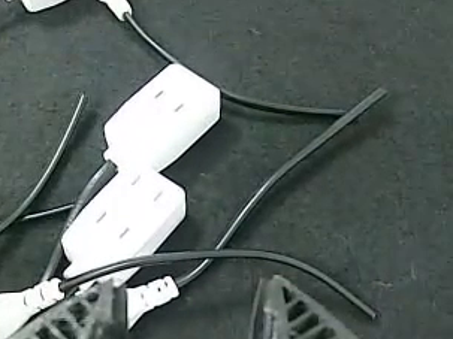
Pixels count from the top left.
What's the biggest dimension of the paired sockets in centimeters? 5.4 centimeters
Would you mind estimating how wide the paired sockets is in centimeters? 3.3 centimeters
